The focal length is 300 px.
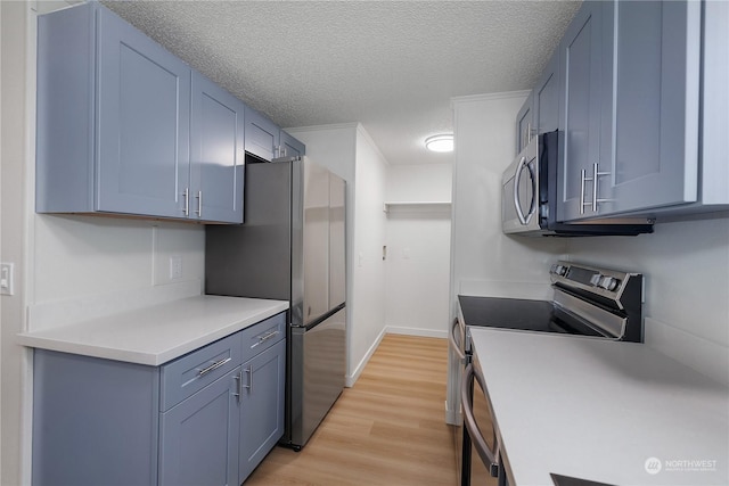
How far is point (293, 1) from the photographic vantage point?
126 centimetres

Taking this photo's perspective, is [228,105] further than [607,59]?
Yes

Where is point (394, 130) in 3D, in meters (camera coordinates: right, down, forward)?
(0.27, -1.03, 2.73)

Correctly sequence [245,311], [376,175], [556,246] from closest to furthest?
[245,311] → [556,246] → [376,175]

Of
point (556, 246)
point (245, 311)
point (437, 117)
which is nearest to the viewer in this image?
point (245, 311)

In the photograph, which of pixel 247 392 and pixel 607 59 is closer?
pixel 607 59

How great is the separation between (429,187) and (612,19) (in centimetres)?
298

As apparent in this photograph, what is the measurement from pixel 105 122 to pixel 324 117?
5.36 feet

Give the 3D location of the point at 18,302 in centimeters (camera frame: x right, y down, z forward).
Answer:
(-132, 23, 114)

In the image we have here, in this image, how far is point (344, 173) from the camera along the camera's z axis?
8.64 ft

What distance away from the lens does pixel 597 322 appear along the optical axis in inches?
52.0

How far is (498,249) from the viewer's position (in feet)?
6.66

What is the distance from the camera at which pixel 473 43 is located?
4.99 feet

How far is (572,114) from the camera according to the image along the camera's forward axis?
1.11 m

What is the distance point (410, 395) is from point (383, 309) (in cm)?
154

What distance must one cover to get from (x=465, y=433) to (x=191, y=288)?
5.82 ft

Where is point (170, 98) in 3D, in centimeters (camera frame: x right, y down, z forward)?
(-90, -67, 139)

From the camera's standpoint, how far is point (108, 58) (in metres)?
1.12

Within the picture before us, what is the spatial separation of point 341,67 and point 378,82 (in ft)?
0.90

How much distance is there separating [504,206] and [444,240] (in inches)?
81.8

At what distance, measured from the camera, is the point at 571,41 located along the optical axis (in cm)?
114

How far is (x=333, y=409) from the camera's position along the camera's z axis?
7.48 ft
